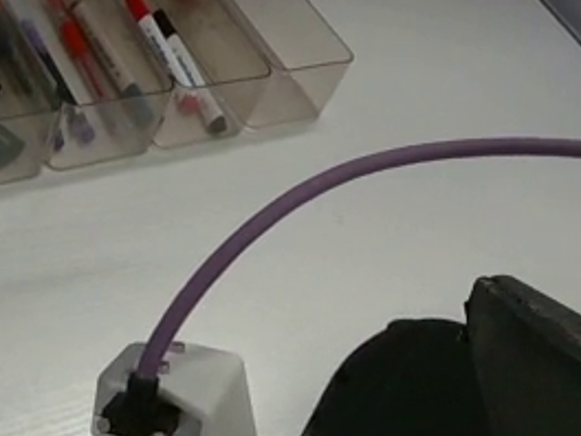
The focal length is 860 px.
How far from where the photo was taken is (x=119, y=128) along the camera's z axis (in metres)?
0.536

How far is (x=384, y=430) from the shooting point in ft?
0.732

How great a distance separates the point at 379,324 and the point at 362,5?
1.184 ft

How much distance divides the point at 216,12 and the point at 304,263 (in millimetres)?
196

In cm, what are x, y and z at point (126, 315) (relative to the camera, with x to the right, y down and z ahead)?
(-9.5, 5.6, 49.3)

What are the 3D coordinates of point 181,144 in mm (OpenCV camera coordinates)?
(-76, -51, 592)

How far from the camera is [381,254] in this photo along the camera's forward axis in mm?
607

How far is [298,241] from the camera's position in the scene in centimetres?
58.5

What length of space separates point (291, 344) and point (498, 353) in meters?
0.392

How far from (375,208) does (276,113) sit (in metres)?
0.100

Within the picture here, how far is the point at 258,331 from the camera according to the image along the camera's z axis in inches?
20.60

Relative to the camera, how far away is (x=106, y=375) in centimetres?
29.4

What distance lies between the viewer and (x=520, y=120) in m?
0.789

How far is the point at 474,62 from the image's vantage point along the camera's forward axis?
2.694 ft

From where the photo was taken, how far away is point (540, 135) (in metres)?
0.778

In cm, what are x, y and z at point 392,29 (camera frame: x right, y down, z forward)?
(9.4, -17.5, 80.3)
